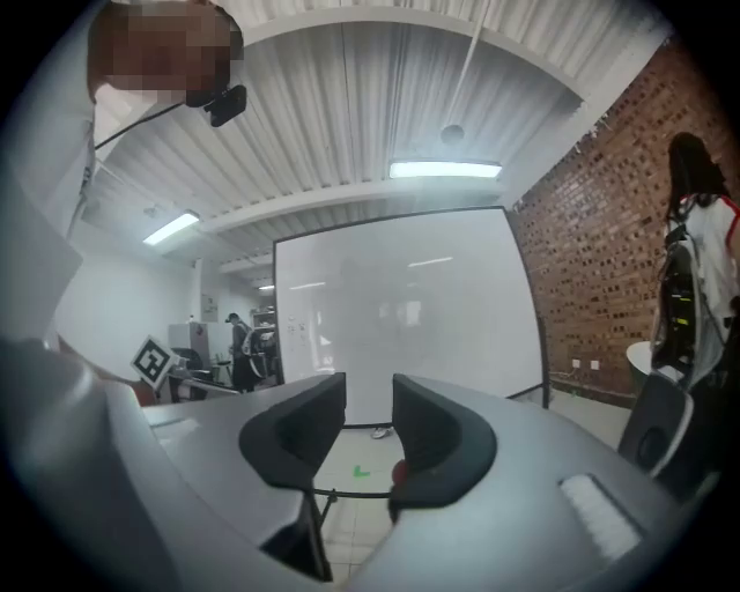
* **camera range to the point at [446, 189]:** 1.94 m
* **point-to-point distance the point at [343, 360]–the point at [415, 131]:** 1.93 m
* **range to the point at [343, 360]:** 0.66 m
* **the point at [239, 288] depth estimate:** 4.01 m
* **the point at [415, 131] z-depth:** 1.30 m
* **3D distance between the point at [389, 315] and the point at [286, 370]:** 0.50 m
* **d(the point at [446, 189], the point at [239, 288]):** 5.01 m
* **the point at [286, 370] depth from viewpoint:** 0.67 m
